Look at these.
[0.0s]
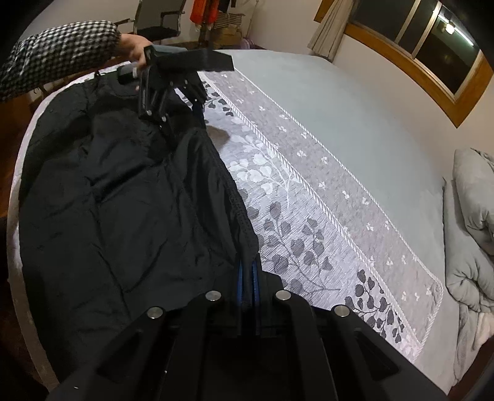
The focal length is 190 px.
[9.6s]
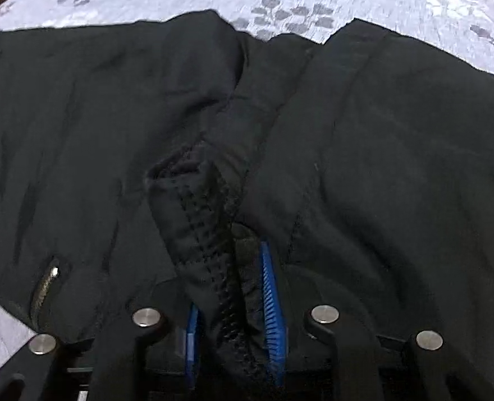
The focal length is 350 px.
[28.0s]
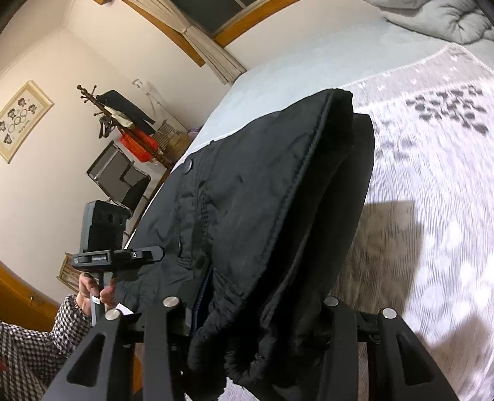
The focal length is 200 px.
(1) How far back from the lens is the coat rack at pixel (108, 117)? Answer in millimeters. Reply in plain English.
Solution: As far as I can tell, the coat rack at pixel (108, 117) is 1647 mm from the camera.
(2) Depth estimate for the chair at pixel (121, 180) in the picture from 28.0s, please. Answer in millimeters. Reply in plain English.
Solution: The range from the camera to the chair at pixel (121, 180) in the picture from 28.0s is 1647 mm.
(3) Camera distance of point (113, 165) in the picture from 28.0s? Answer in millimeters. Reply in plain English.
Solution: Point (113, 165) in the picture from 28.0s sits 1520 mm from the camera.
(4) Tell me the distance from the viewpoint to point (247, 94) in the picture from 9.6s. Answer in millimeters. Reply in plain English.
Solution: Relative to the camera, point (247, 94) in the picture from 9.6s sits at a depth of 175 mm.
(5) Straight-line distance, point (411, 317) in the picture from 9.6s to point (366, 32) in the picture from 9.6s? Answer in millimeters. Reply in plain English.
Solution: As the crow flies, point (411, 317) in the picture from 9.6s to point (366, 32) in the picture from 9.6s is 163 mm.
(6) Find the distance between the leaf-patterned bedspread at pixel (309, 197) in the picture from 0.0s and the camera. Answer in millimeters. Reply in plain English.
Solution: The z-distance from the camera to the leaf-patterned bedspread at pixel (309, 197) in the picture from 0.0s is 319 mm.
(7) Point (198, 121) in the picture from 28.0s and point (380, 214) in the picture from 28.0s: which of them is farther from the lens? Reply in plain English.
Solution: Between point (198, 121) in the picture from 28.0s and point (380, 214) in the picture from 28.0s, the more distant from the lens is point (198, 121) in the picture from 28.0s.
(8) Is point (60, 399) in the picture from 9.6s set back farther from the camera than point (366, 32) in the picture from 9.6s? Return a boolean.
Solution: False
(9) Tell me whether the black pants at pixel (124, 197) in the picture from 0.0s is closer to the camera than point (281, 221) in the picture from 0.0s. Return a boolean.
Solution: True
